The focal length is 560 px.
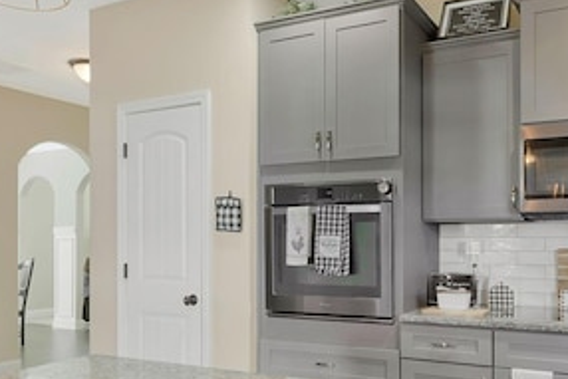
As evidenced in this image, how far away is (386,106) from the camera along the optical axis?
2869 millimetres

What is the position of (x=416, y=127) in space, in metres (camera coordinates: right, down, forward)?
(0.72, -0.32, 2.99)

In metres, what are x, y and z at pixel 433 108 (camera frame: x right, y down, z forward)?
(0.83, -0.44, 3.02)

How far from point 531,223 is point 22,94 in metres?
5.34

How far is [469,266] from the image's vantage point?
10.1 ft

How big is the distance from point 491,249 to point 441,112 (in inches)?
32.1

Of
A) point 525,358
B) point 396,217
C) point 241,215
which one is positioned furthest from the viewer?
point 241,215

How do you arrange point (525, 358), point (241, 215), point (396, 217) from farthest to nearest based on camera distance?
point (241, 215) → point (396, 217) → point (525, 358)

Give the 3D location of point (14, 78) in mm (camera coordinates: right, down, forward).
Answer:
(-2453, -1003, 6002)

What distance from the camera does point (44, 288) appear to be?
9.48m

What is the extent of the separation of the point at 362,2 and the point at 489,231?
1.40 metres

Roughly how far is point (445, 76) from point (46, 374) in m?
2.32

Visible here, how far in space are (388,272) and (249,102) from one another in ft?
4.27

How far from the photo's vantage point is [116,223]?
3.87m

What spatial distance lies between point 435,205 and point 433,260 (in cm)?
35

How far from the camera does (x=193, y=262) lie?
3.49 m

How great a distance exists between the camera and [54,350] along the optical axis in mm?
7047

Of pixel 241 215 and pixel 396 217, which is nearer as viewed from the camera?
pixel 396 217

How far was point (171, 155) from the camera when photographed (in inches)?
144

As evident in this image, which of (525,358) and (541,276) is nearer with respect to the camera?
(525,358)

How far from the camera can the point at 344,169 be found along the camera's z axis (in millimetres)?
3004

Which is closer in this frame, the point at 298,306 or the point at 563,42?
the point at 563,42

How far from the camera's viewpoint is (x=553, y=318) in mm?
2462
